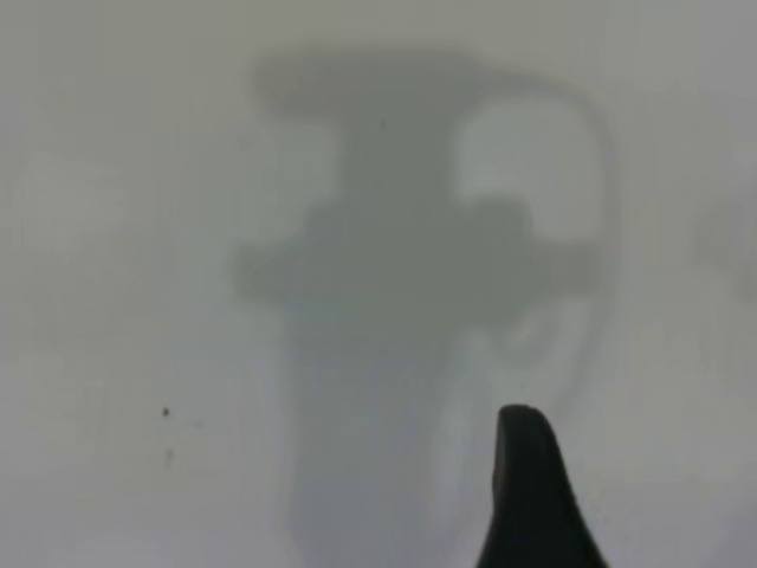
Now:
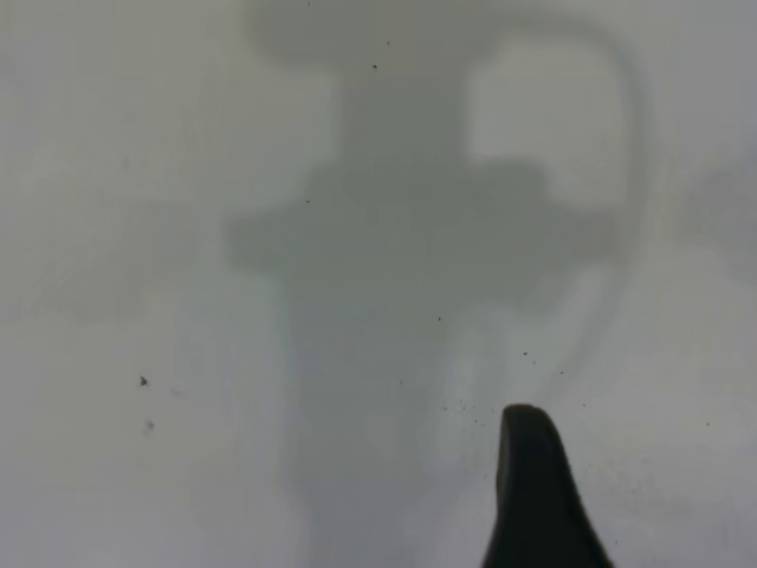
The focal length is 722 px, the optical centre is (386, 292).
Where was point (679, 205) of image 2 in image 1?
[650, 240]
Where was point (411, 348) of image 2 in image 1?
[407, 374]
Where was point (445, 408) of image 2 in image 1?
[440, 431]
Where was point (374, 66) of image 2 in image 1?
[371, 117]
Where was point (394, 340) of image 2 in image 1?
[391, 366]
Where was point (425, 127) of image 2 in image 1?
[417, 171]
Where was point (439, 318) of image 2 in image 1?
[433, 346]
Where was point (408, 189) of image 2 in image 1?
[403, 227]
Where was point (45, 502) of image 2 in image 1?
[62, 525]
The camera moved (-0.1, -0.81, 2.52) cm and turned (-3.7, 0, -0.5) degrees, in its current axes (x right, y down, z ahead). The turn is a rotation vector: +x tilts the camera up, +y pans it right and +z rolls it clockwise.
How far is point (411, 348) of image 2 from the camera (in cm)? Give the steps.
Same point in image 1: (407, 374)
Lens distortion: small
Without the rotation = (407, 374) rotated by (3.7, 0, 0.5) degrees = (406, 327)
Shift in y = 327 - 348 = -21 px
Pixels from centre = 327 - 292 = 35 px
Depth = (focal length * move down - pixels from centre * move ahead) / shift = (722 * (-0.81) - 35 * 2.52) / (-21) = (-584.82 - 88.2) / (-21) = -673.02 / (-21) = 32.0 cm
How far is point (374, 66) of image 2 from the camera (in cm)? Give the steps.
Same point in image 1: (371, 117)
Lens distortion: small
Without the rotation = (371, 117) rotated by (3.7, 0, 0.5) degrees = (372, 67)
Shift in x = 372 - 374 = -2 px, too small to triangulate
Depth by eye ≈ 28.9 cm
